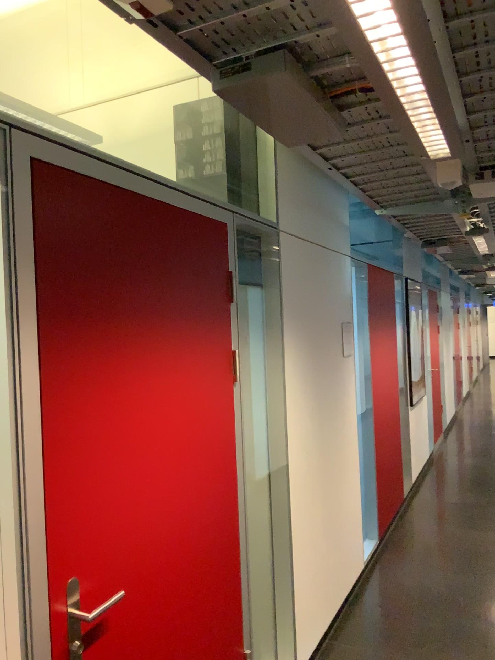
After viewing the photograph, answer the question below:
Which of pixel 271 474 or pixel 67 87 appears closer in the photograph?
pixel 271 474

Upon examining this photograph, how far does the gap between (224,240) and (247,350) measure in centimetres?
60

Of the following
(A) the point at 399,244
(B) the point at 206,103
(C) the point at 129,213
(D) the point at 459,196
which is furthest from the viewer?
(A) the point at 399,244

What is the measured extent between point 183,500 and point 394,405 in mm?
3282

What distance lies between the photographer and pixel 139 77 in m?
2.92

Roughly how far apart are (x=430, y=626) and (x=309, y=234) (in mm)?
2247

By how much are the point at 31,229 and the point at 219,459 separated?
1102mm

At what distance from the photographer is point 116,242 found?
58.2 inches

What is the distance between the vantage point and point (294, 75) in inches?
49.5

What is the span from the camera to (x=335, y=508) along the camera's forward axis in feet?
10.5

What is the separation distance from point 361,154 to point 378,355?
252 cm

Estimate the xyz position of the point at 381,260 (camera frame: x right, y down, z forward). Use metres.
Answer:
(1.07, -0.49, 4.34)

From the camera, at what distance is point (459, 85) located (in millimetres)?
1461

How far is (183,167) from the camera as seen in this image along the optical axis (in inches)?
93.7

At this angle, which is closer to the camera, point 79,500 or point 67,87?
point 79,500

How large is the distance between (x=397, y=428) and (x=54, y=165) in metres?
4.09

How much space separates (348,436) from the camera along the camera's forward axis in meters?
3.48

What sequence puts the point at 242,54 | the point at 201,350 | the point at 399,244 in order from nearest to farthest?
1. the point at 242,54
2. the point at 201,350
3. the point at 399,244

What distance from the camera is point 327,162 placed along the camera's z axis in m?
2.19

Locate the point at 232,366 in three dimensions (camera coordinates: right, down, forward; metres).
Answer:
(-0.06, 0.17, 2.15)

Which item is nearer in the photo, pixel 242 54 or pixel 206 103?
pixel 242 54

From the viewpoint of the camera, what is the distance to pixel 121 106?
297 centimetres

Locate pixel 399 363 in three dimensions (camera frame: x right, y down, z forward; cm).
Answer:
(136, 36, 489)
